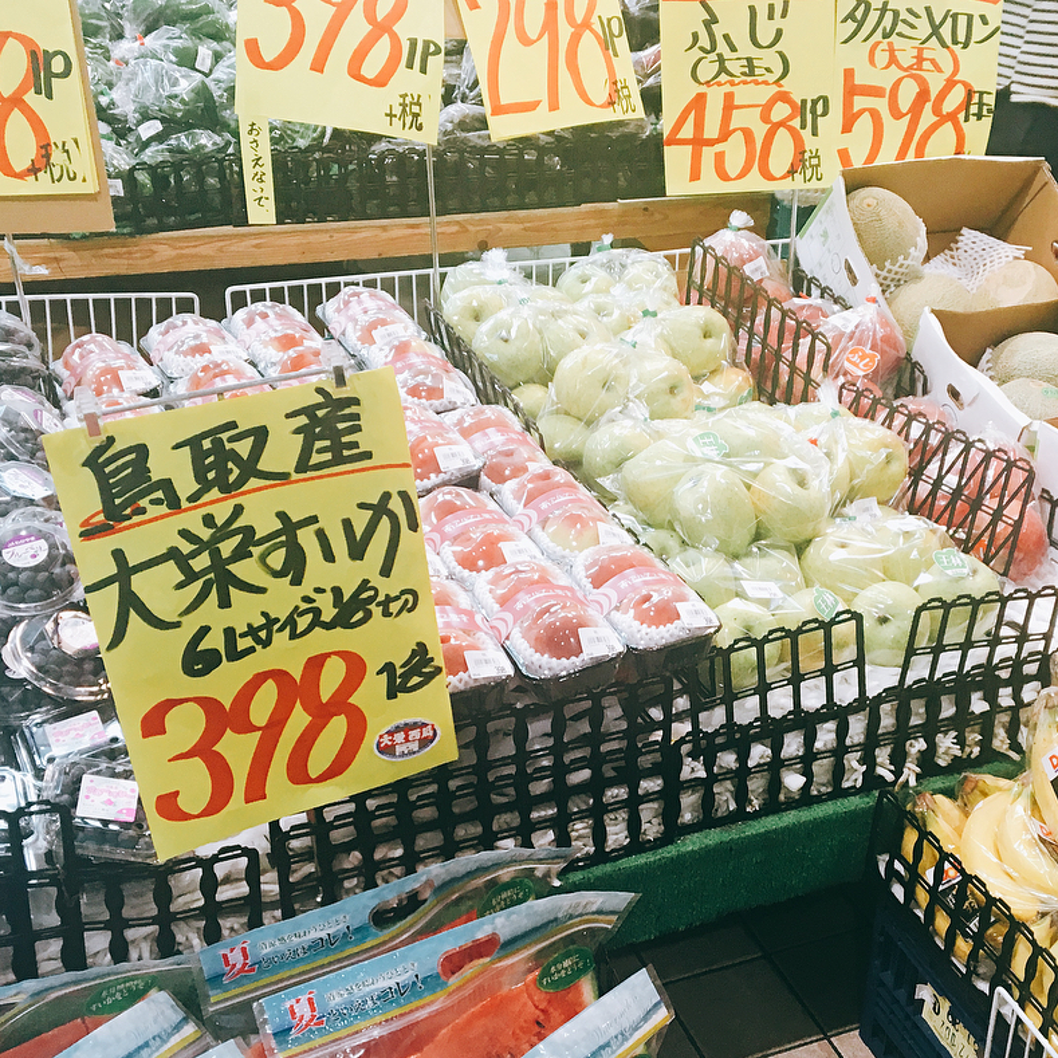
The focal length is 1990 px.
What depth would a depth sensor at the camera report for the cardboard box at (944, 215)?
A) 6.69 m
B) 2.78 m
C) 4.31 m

B

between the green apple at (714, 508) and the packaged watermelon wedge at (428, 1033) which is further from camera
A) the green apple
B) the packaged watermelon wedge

A

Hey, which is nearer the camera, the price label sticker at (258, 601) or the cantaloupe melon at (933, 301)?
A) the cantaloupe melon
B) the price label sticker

B

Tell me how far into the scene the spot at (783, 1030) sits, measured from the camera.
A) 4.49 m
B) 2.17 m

B

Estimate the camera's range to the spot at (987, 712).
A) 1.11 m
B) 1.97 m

B

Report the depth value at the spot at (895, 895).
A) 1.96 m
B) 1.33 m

A

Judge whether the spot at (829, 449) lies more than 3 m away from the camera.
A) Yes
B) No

B

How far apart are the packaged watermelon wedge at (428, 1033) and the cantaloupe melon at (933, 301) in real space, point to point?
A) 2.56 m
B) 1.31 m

B

